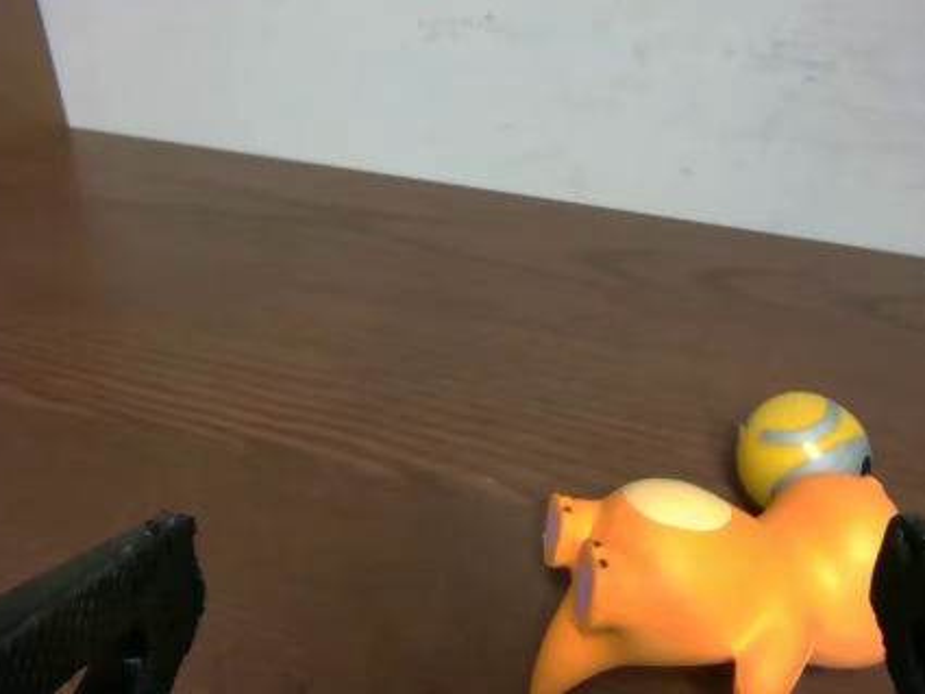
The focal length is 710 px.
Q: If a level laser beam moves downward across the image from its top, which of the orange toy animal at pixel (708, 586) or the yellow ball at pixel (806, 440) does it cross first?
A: The yellow ball
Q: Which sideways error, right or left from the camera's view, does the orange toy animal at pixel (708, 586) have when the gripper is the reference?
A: Right
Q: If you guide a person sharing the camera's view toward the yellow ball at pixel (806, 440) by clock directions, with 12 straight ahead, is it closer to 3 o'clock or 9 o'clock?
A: 3 o'clock
